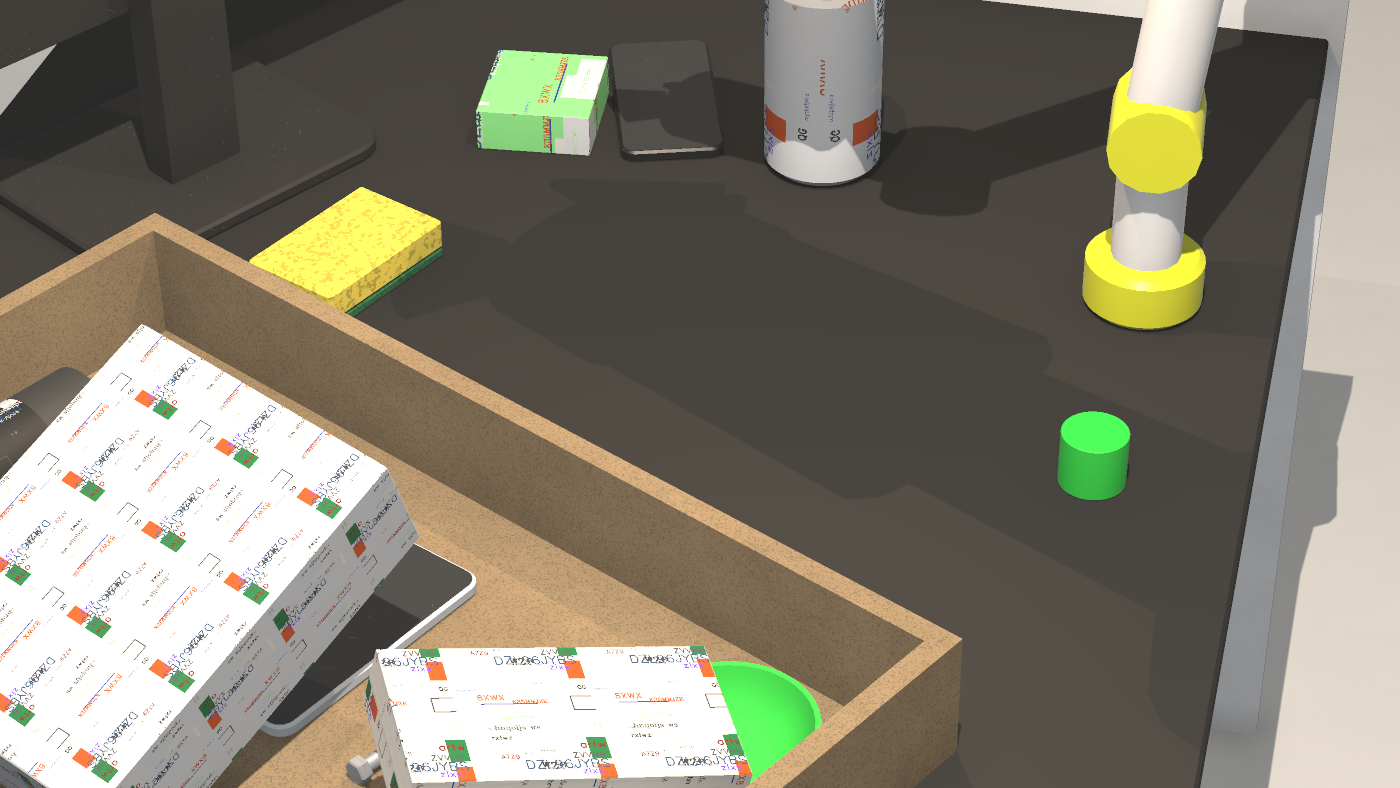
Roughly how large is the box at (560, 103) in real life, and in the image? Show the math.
Actual size: about 8.0 cm
Endpoints: (481, 98), (604, 106)
Size in the image = sqrt((604 - 481)^2 + (106 - 98)^2) = 123 px
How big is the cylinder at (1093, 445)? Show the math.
Actual size: about 5.0 cm
Endpoints: (1090, 499), (1096, 412)
Size in the image = sqrt((1096 - 1090)^2 + (499 - 412)^2) = 87 px
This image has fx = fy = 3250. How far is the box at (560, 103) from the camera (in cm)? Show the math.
Distance from the camera = focal length * actual size / size in the image = 3250 * 8.0 / 123 = 211.4 cm
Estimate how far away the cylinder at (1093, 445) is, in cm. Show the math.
Distance from the camera = focal length * actual size / size in the image = 3250 * 5.0 / 87 = 186.8 cm
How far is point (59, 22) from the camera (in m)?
1.99
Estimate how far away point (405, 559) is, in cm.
176.9
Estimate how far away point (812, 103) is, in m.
2.05
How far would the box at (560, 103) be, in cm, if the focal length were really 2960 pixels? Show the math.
Distance from the camera = focal length * actual size / size in the image = 2960 * 8.0 / 123 = 192.5 cm
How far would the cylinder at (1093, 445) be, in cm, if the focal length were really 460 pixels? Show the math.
Distance from the camera = focal length * actual size / size in the image = 460 * 5.0 / 87 = 26.4 cm
